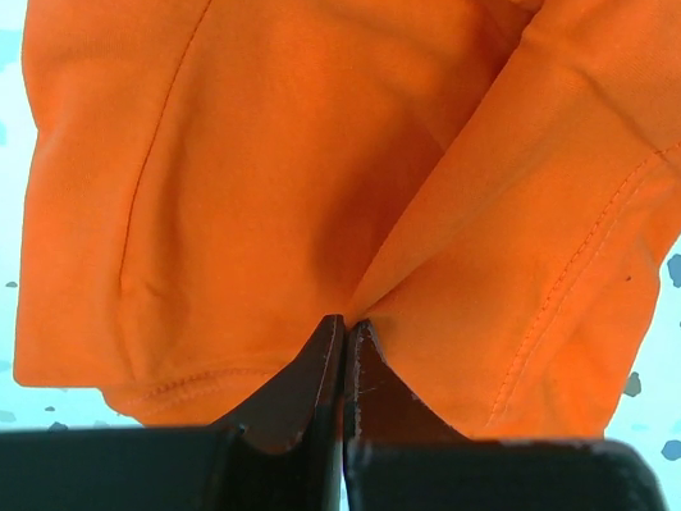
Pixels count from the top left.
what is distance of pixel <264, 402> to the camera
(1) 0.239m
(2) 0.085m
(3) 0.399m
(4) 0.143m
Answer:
2
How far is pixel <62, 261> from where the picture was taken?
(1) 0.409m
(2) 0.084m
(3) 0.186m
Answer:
3
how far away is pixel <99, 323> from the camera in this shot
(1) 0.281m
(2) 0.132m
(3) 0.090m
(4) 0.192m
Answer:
4
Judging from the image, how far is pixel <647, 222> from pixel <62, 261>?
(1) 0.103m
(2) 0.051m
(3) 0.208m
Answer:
3
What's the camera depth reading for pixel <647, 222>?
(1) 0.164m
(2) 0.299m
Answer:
1
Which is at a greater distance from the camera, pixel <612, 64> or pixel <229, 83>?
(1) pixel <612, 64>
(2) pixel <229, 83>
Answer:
2
